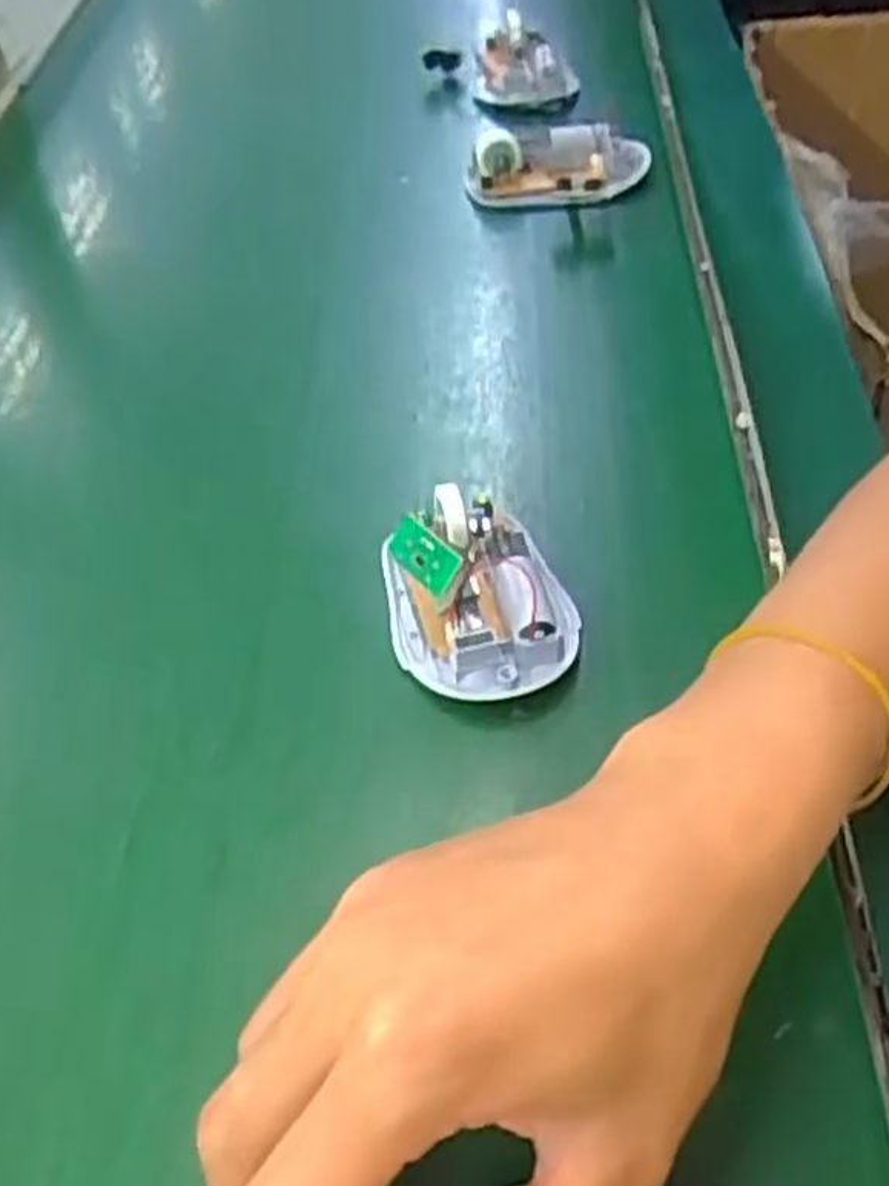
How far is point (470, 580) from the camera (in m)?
0.34
